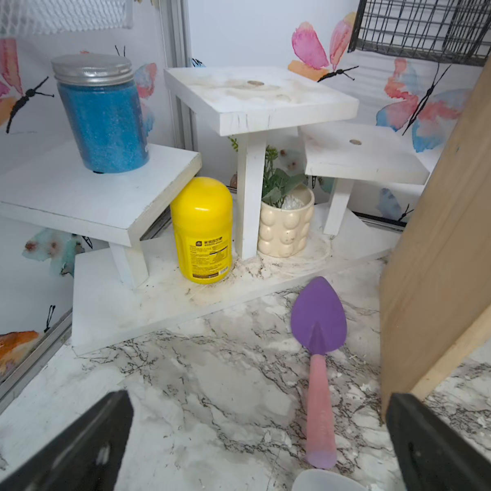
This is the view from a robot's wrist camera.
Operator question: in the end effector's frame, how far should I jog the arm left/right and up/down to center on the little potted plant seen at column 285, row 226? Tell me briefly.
Go 3.8 centimeters to the right and 5.6 centimeters down.
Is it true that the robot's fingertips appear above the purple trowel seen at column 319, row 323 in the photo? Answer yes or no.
No.
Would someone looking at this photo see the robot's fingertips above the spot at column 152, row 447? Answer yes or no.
Yes.
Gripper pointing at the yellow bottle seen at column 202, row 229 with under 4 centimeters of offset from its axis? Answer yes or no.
No
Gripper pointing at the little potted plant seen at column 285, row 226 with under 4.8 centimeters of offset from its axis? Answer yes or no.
No
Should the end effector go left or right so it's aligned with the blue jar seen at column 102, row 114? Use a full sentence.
The side of the gripper that the blue jar seen at column 102, row 114 is on is the left.
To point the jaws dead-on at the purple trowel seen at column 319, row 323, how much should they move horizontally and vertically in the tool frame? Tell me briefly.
Move 7.7 centimeters to the right and 14.6 centimeters down.
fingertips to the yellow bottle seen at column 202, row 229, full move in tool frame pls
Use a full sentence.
It's 6.3 centimeters to the left, 3.2 centimeters down and 22.4 centimeters forward.
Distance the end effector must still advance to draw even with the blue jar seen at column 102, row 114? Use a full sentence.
To be level with the blue jar seen at column 102, row 114, the gripper must still advance 20.0 centimeters.
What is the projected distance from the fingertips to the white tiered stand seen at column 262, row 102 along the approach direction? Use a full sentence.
The approach-axis offset between the TCP and the white tiered stand seen at column 262, row 102 is 19.7 centimeters.
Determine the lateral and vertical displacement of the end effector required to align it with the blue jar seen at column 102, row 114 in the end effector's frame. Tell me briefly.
You'd move 13.5 centimeters to the left and 7.9 centimeters up.
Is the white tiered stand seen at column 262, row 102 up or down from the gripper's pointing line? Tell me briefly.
Move the gripper up.
